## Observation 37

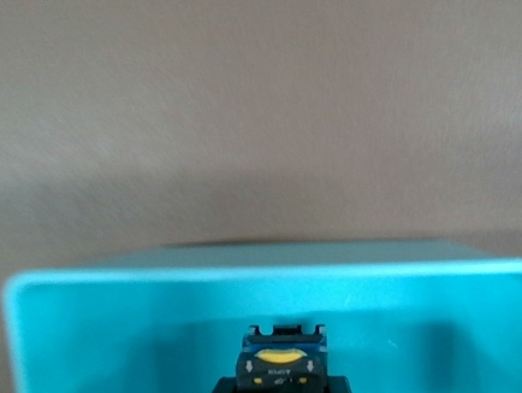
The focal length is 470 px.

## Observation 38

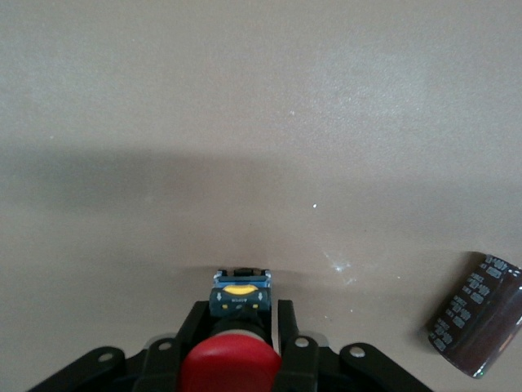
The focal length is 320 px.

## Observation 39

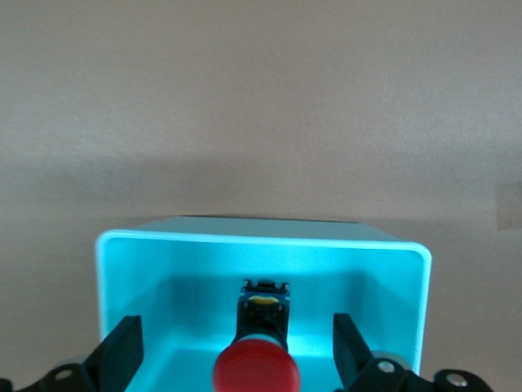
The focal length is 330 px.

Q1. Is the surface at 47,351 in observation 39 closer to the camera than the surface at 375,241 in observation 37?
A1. No.

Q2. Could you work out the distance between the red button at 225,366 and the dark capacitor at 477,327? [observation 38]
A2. 5.5 inches.

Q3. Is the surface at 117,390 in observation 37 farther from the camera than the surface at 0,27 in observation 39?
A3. No.

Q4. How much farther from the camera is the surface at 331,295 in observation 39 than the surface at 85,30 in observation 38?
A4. 2.3 inches.

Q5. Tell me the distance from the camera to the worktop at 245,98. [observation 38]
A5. 6.3 inches.

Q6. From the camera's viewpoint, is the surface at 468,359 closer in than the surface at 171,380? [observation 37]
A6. Yes.

